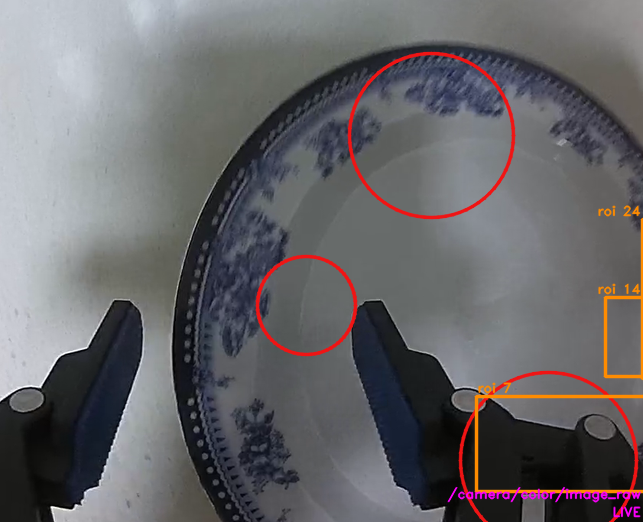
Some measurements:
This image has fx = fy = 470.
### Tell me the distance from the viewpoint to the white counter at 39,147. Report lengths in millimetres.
166

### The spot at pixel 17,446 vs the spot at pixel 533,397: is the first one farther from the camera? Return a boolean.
false

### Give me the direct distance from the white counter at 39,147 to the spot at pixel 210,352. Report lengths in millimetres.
116

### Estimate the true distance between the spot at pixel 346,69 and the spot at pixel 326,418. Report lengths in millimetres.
121

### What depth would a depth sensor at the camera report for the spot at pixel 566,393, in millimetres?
175

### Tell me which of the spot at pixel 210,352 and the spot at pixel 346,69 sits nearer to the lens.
spot at pixel 210,352

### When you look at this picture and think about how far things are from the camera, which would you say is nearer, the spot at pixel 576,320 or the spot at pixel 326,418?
spot at pixel 326,418

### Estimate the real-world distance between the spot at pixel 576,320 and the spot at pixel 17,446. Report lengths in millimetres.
200

